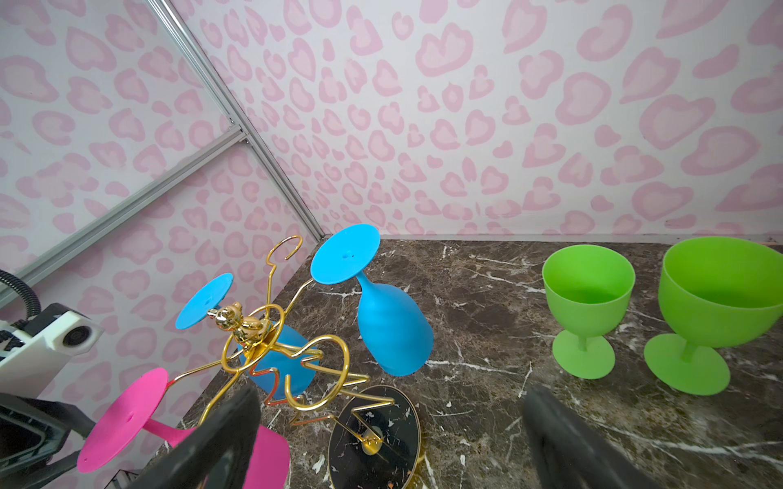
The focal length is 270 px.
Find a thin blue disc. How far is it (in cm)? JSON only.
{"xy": [343, 257], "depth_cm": 26.8}
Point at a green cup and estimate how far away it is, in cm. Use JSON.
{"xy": [588, 274], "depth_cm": 33.9}
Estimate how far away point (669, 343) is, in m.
0.363
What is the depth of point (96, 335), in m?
0.285
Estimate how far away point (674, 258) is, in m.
0.288
